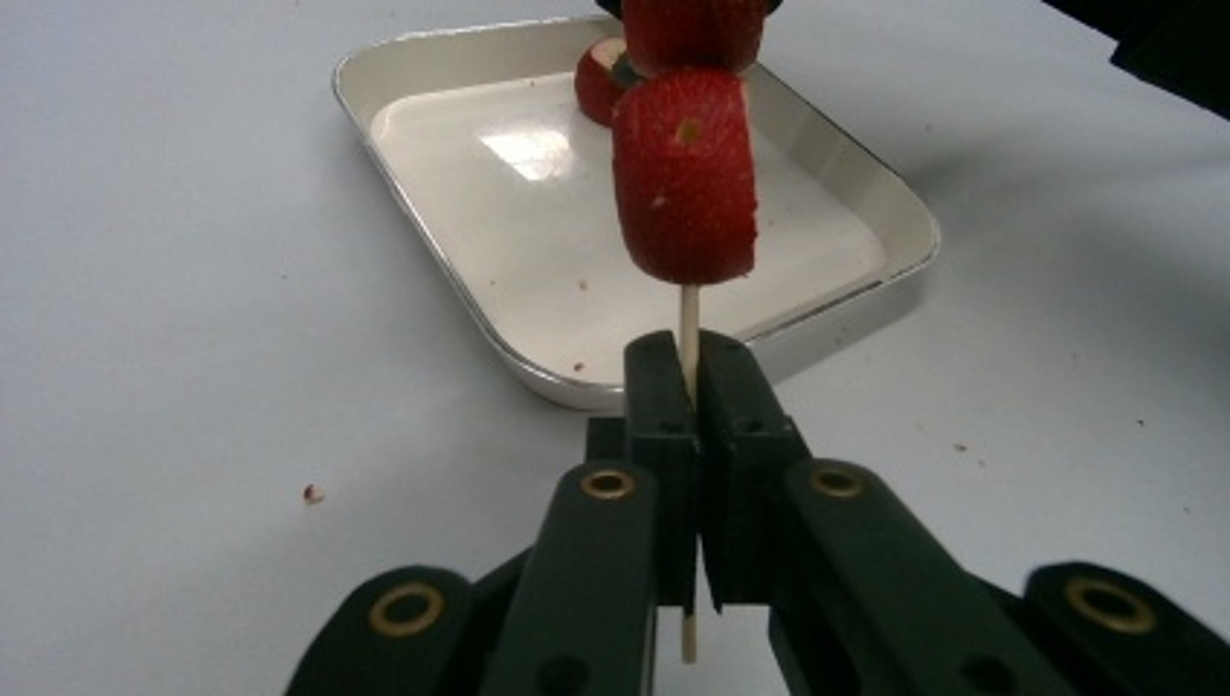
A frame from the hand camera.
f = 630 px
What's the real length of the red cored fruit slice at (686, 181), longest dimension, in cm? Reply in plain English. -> The longest measurement of the red cored fruit slice at (686, 181) is around 2.5 centimetres.
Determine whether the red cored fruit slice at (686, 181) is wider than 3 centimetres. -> no
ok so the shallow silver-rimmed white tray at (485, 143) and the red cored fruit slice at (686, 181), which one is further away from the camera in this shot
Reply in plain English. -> Of the pair the shallow silver-rimmed white tray at (485, 143) and the red cored fruit slice at (686, 181), the one farther out is the shallow silver-rimmed white tray.
